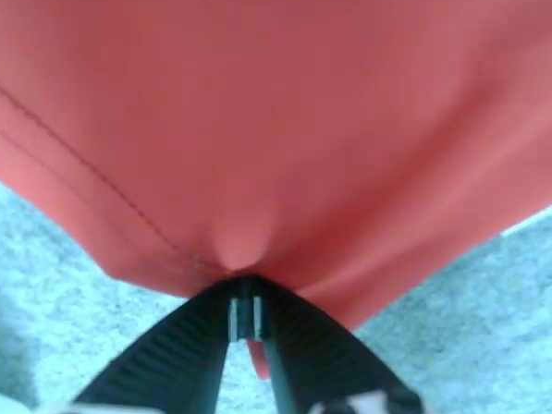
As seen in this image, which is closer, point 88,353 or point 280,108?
point 280,108

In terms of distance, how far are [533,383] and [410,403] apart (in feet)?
0.433

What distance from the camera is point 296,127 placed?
105 millimetres

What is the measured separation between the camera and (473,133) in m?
0.105

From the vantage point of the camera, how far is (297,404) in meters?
0.082

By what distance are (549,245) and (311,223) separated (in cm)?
6.9

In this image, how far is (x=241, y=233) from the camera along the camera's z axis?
12.0 cm

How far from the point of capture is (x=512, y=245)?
0.120 metres

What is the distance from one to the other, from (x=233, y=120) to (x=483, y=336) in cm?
11.6

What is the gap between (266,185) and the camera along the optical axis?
112 millimetres

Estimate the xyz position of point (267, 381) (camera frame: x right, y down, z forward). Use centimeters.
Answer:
(-0.3, 6.2, 14.9)

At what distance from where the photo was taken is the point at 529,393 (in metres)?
0.182

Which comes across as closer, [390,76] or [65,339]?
[390,76]

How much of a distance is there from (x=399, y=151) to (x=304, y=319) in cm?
5.0

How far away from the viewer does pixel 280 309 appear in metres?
0.112

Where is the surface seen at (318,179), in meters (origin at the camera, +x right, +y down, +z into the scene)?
(0.011, -0.007, 0.112)

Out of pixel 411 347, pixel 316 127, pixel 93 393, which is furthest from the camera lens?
pixel 411 347

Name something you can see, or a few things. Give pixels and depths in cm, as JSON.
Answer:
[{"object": "red shirt", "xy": [271, 126], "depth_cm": 10.4}]
